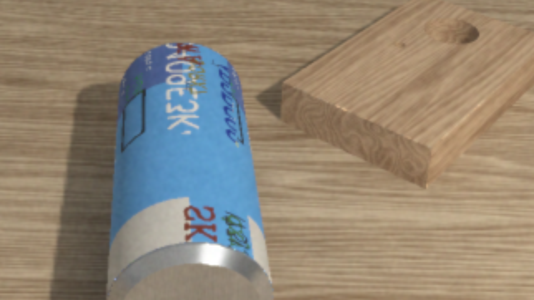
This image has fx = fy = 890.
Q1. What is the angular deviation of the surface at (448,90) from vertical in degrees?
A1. Around 90°.

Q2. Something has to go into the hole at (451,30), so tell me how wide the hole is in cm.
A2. Around 3cm.

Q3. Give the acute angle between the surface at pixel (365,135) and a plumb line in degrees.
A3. Around 0°.

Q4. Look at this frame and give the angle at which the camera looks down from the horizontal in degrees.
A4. Around 36°.

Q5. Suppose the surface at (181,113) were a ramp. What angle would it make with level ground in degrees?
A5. Around 2°.

